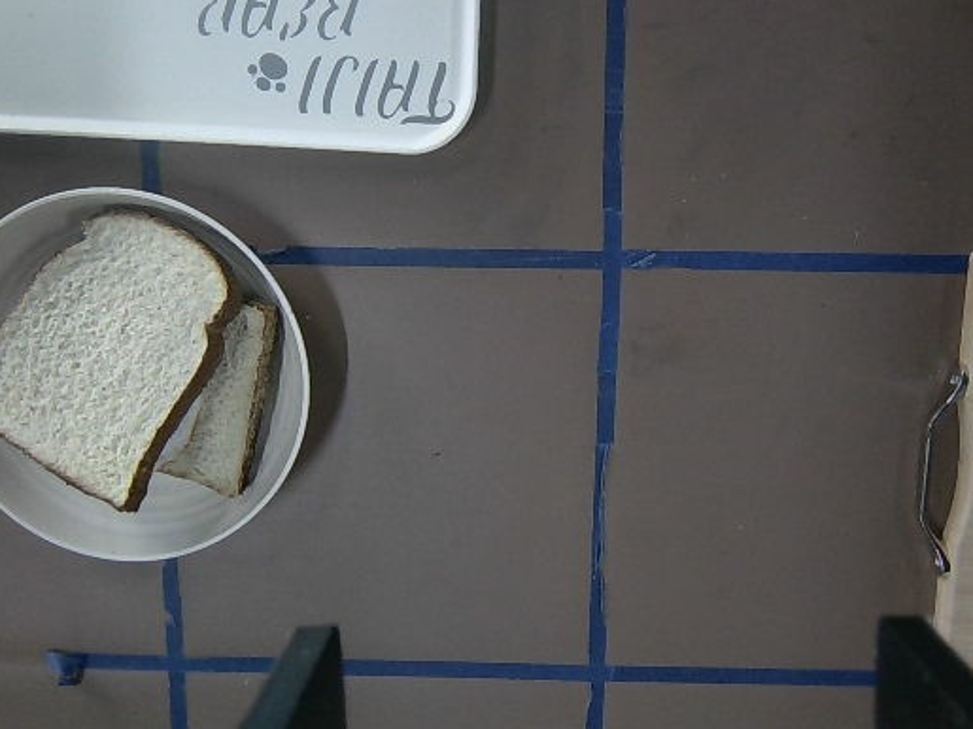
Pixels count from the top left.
**Would you mind estimating how wide the bread at 87,376 is? Answer in a sentence.**
The true width of the bread at 87,376 is 10.5 centimetres.

